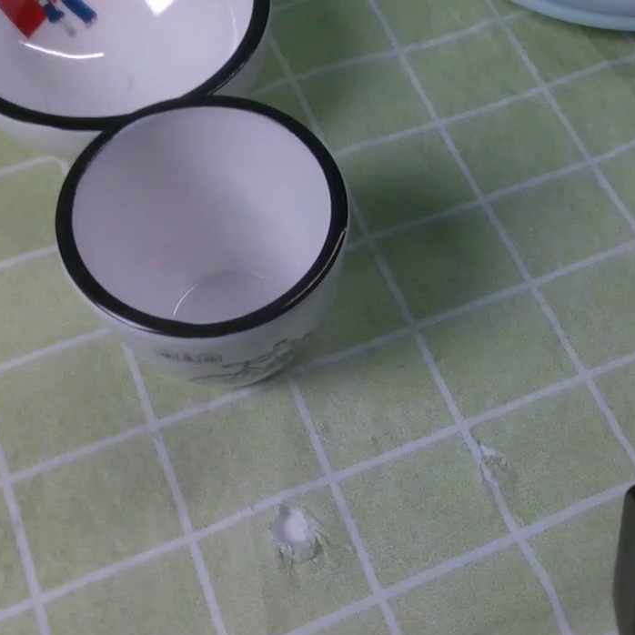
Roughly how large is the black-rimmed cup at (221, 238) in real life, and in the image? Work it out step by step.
Physical size ≈ 7.9 cm
Edge pixels: (72, 164), (332, 294)
Size in the image = √((332 − 72)² + (294 − 164)²) = 291 px
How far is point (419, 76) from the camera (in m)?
0.34
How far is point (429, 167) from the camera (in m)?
0.32
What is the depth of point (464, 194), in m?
0.32
